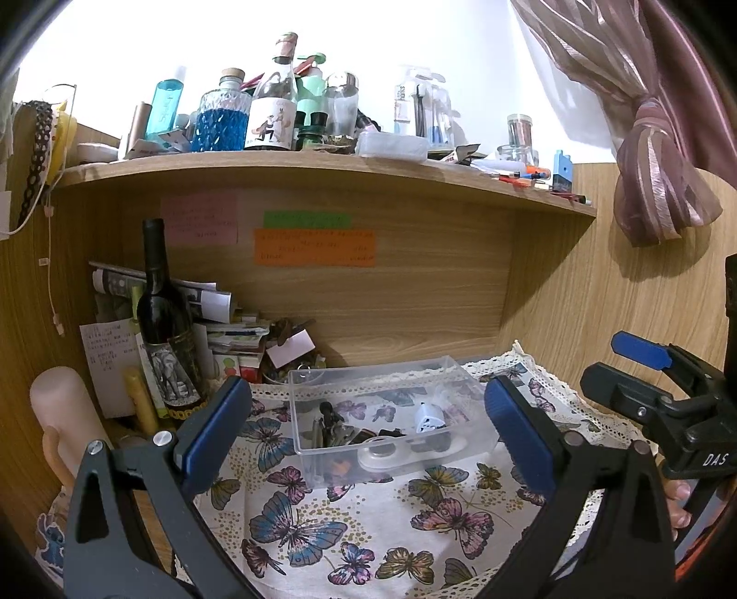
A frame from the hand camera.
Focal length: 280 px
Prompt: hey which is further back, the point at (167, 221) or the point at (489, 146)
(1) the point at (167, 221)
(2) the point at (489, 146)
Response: (2)

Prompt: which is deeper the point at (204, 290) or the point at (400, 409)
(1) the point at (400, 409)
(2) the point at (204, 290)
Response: (1)

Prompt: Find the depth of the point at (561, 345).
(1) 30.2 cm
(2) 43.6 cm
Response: (2)

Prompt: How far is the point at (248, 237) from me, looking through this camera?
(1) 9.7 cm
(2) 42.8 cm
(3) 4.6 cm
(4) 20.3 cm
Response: (2)

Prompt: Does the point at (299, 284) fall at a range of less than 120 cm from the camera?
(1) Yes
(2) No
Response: (1)

